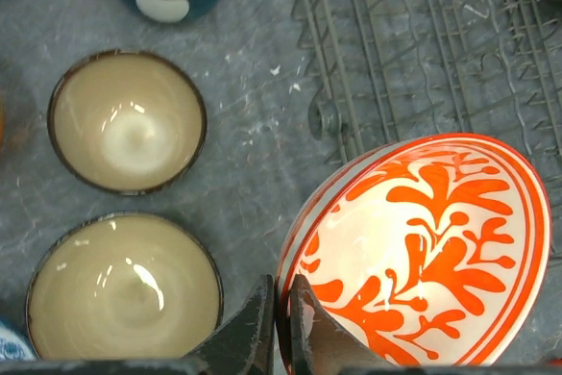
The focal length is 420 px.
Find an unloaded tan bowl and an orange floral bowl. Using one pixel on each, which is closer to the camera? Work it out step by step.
Unloaded tan bowl: at (124, 293), depth ~ 33.3 cm
Orange floral bowl: at (418, 240), depth ~ 19.0 cm
Depths: 19.0 < 33.3
Closer: orange floral bowl
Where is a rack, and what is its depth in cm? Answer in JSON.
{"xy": [492, 67], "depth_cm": 44.6}
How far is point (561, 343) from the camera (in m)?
0.42
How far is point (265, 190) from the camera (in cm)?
38.0
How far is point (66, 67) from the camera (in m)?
0.36
